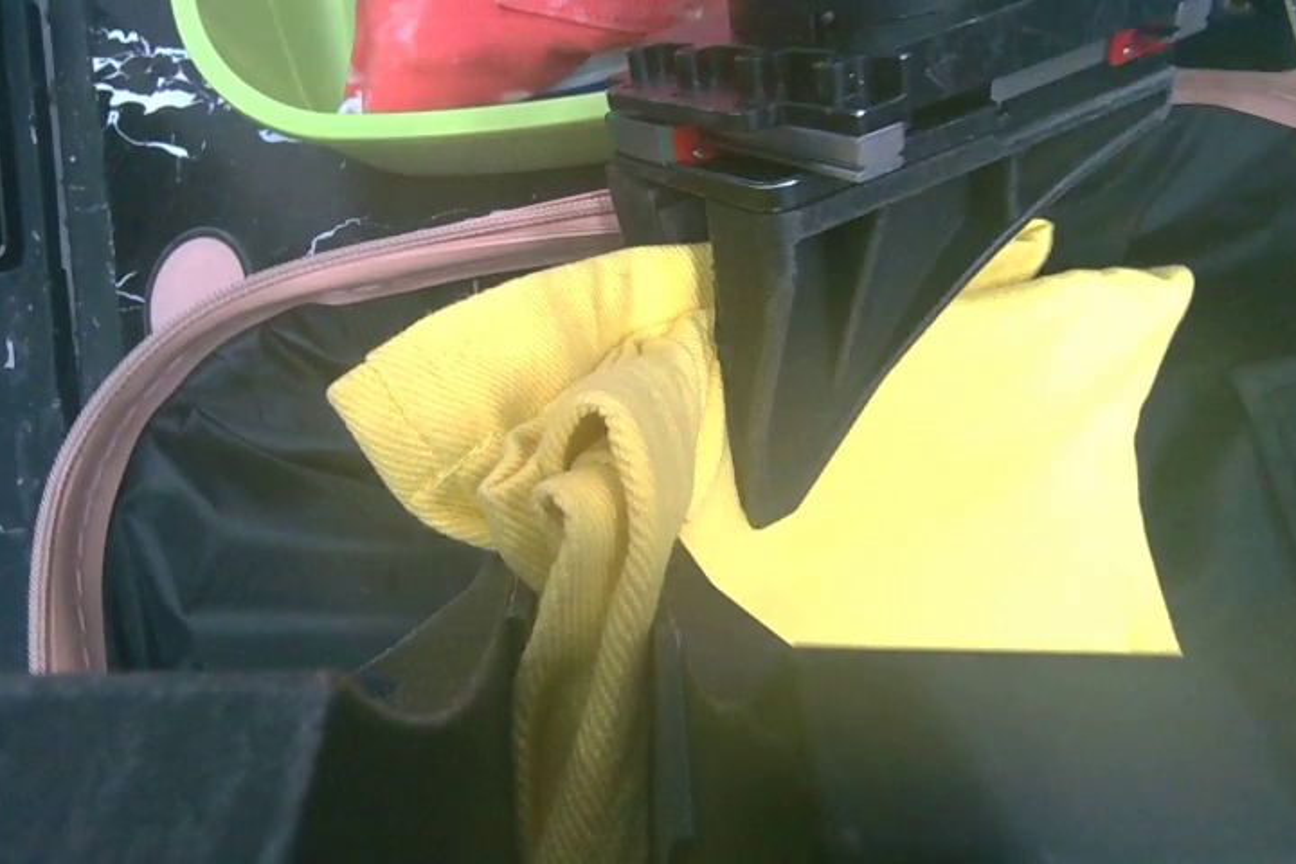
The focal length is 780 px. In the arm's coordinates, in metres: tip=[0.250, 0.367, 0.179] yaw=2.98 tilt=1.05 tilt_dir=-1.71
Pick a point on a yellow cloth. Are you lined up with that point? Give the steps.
Yellow cloth: at (533, 413)
Where the gripper would land if lowered straight down: (596, 539)
Gap right in the image: about -0.009 m
Gap up in the image: about 0.021 m
Image right, in the arm's axes = (cos(yaw), sin(yaw)) = (cos(2.98), sin(2.98)) = (-0.987, 0.161)
Image up, in the arm's axes = (-sin(yaw), cos(yaw)) = (-0.161, -0.987)
Move = gap right * image right + gap up * image up = -0.009 * (-0.987, 0.161) + 0.021 * (-0.161, -0.987) = (0.006, -0.022) m
Goal = tip + move = (0.250, 0.367) + (0.006, -0.022) = (0.256, 0.345) m
Distance to move = sqrt(0.006^2 + (-0.022)^2) = 0.023 m
Lined up (within 0.02 m)? 0.023 >= 0.02, so no
